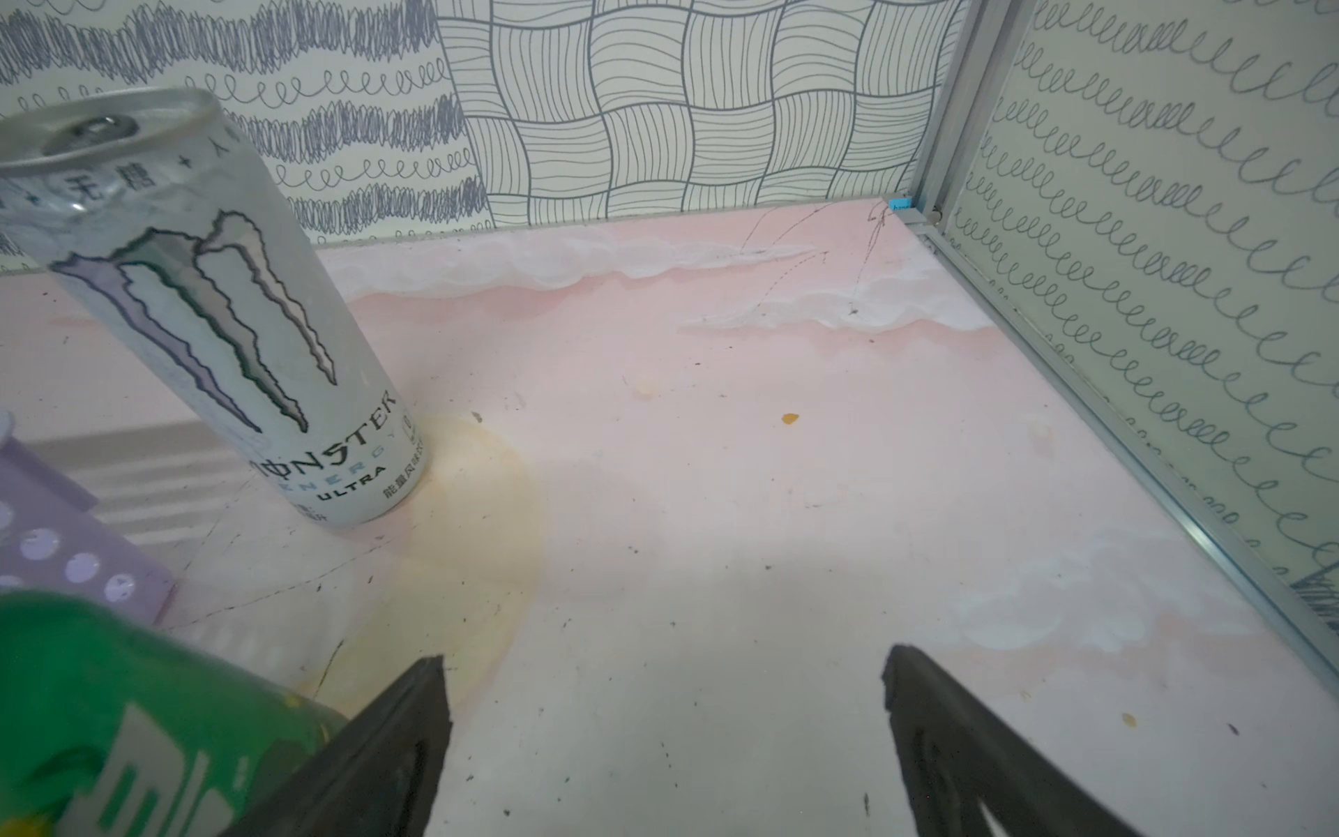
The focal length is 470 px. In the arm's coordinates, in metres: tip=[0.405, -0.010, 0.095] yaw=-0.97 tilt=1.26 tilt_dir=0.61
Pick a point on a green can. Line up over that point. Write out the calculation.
Green can: at (146, 739)
Spot straight below the gripper: (669, 767)
Offset right in the image: about -0.090 m
Offset up in the image: about -0.013 m (as if seen from straight overhead; perspective puts the point's pixel above the landing spot)
Image right, in the arm's axes = (cos(yaw), sin(yaw)) = (cos(-0.97), sin(-0.97)) = (0.565, -0.825)
Image up, in the arm's axes = (-sin(yaw), cos(yaw)) = (0.825, 0.565)
Move = offset right * image right + offset up * image up = -0.090 * (0.565, -0.825) + (-0.013) * (0.825, 0.565) = (-0.062, 0.067) m
Target = tip + move = (0.405, -0.010) + (-0.062, 0.067) = (0.343, 0.057) m
Length of the move = sqrt((-0.062)^2 + 0.067^2) = 0.091 m
Lined up already (within 0.02 m)? 0.091 >= 0.02, so no
